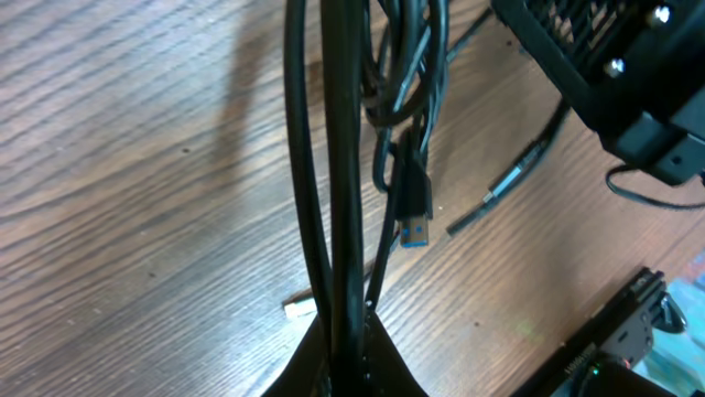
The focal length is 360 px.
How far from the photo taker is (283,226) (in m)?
0.230

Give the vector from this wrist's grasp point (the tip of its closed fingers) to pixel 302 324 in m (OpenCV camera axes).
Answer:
(-0.035, 0.054, 0.154)

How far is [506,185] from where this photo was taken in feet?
0.992

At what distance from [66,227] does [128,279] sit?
41 mm

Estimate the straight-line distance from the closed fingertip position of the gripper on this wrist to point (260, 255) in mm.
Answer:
145

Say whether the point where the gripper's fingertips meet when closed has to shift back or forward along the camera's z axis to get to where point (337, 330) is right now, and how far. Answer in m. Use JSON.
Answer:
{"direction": "back", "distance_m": 0.022}

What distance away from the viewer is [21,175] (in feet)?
0.565

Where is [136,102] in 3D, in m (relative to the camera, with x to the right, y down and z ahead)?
(-0.114, -0.051, 0.185)

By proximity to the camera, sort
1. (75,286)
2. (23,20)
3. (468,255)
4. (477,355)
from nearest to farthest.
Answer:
(23,20)
(75,286)
(468,255)
(477,355)

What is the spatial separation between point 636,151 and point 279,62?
0.181 metres

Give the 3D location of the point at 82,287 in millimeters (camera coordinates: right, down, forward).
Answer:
(-146, 48, 191)

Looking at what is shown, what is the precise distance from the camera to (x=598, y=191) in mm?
355

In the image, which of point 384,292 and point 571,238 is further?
point 571,238

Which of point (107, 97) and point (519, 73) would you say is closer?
point (107, 97)

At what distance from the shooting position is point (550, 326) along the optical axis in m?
0.364

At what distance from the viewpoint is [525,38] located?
166 mm

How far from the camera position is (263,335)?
0.783 feet

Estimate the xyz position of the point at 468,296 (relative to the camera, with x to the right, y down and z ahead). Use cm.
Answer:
(9.9, 8.4, 30.9)

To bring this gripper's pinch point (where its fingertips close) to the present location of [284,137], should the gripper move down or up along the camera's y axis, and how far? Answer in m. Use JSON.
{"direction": "up", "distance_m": 0.071}

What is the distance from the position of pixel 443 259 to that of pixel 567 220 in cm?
14.7

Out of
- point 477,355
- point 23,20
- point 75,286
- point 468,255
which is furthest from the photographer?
point 477,355

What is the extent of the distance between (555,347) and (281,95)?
374mm

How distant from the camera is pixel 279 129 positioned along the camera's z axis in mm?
218

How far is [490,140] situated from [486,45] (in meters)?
0.072

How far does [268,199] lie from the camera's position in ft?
0.732

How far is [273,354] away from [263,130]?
15.0 centimetres

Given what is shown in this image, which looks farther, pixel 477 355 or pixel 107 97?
pixel 477 355
